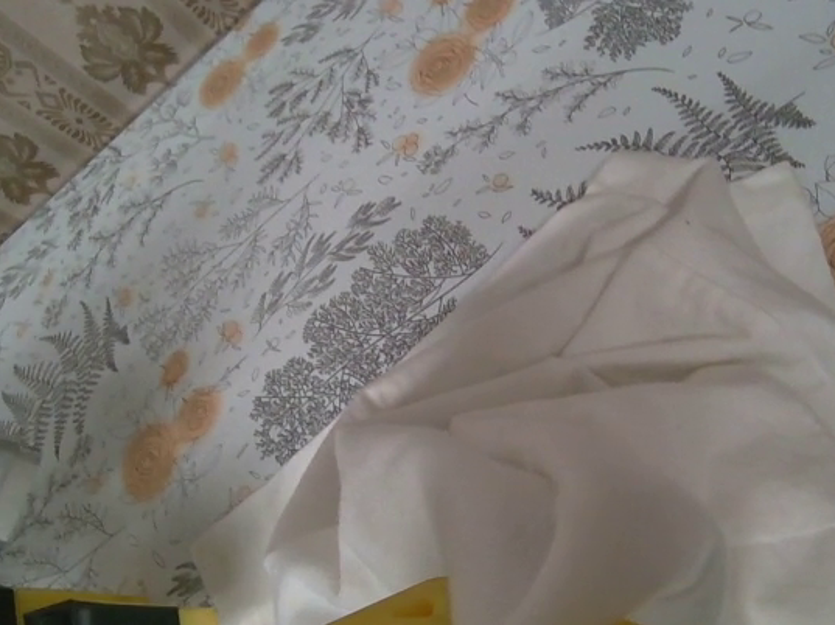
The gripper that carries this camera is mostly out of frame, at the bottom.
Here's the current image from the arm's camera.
1. Need the left-right offset of the cloth seen at (613, 373) wrt the fingertips.
Just about 0.057m to the right.
2. How much reach is still needed along the approach axis to get level with the cloth seen at (613, 373)?
Still 0.138m.
